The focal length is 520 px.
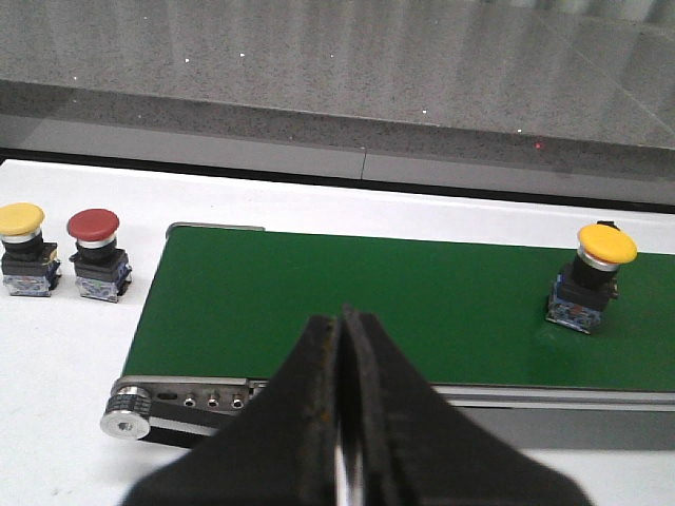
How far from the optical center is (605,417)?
40.1 centimetres

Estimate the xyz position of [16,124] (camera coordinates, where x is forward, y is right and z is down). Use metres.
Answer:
(0.585, -0.361, -0.118)

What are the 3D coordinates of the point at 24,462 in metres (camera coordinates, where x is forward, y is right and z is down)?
(0.331, -0.200, 0.148)

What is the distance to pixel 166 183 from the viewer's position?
59.9cm

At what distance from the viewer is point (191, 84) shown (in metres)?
0.591

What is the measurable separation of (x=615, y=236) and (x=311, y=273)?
0.224 metres

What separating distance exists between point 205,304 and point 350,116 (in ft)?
0.970

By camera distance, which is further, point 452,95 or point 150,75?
point 452,95

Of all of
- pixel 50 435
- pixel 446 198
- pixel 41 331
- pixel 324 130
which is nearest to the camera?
pixel 50 435

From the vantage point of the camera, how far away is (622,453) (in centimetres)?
38.1

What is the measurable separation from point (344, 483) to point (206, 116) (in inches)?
20.64

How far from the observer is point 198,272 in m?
0.390

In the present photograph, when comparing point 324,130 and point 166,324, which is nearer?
point 166,324

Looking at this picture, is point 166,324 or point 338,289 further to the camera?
point 338,289

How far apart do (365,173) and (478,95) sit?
0.179 m

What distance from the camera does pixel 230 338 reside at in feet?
1.125

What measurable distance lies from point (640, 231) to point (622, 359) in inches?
12.74

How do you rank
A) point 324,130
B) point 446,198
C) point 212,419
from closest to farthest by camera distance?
point 212,419, point 324,130, point 446,198

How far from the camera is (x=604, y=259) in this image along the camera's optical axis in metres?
0.361

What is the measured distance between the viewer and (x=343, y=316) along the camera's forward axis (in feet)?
0.418

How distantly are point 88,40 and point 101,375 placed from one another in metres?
0.462

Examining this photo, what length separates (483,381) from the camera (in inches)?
13.35

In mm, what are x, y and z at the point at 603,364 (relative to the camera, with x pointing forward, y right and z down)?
(361, 184, 93)
